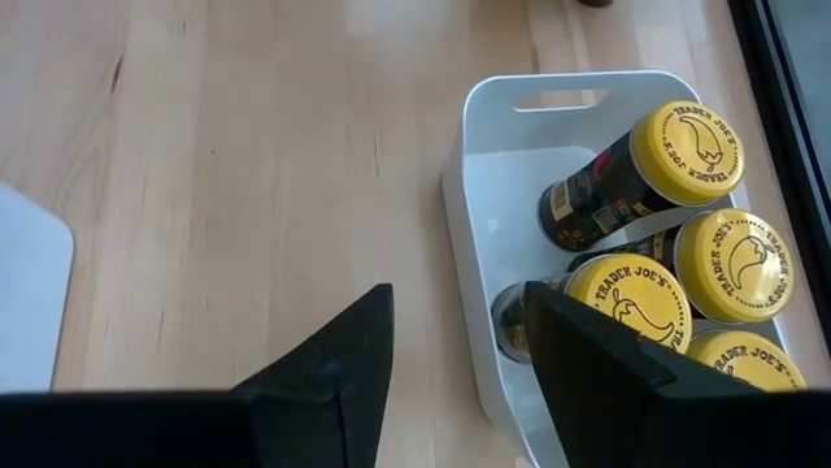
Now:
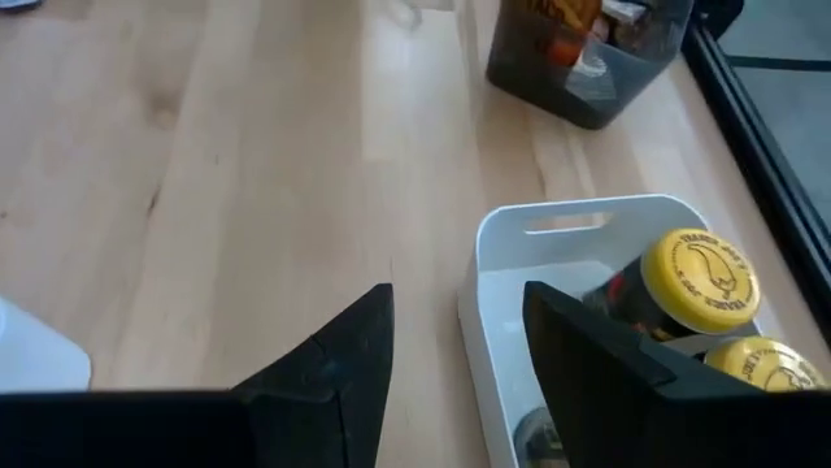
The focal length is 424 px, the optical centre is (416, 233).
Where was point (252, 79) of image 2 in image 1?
out of view
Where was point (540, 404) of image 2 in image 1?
[517, 283]
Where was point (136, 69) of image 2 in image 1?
out of view
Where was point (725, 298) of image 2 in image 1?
[708, 170]
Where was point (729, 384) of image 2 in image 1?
on the gripper
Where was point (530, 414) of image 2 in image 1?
[507, 289]
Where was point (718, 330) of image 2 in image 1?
[697, 203]
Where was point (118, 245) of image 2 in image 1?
[84, 119]
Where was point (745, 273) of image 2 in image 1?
[733, 147]
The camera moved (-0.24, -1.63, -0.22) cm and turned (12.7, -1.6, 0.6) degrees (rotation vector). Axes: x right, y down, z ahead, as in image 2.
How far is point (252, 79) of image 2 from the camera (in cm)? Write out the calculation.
Same point in image 1: out of view, so can't triangulate
Depth by eye ≈ 35.2 cm
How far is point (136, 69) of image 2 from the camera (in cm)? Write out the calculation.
Same point in image 1: out of view, so can't triangulate
Depth by eye ≈ 34.2 cm
